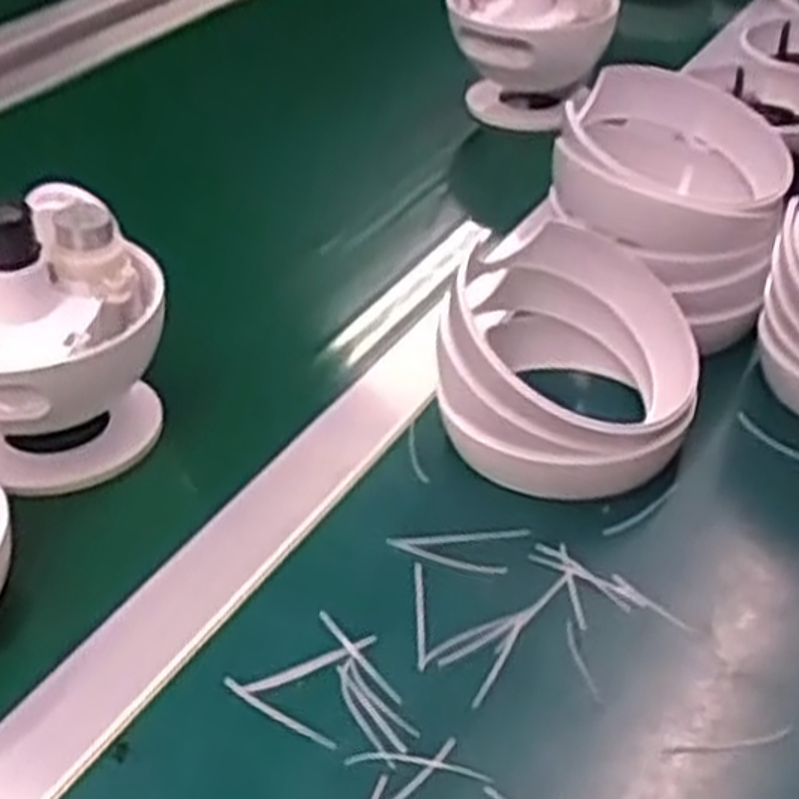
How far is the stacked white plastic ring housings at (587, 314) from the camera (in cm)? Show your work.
Edge pixels: (443, 339), (695, 341)
True size ≈ 11.3 cm
Size in pixels = √((695 - 443)² + (341 - 339)²) = 252 px
Focal length ≈ 1180 px
Depth = focal length · true size / size in pixels = 1180 · 11.3 / 252 = 52.9 cm
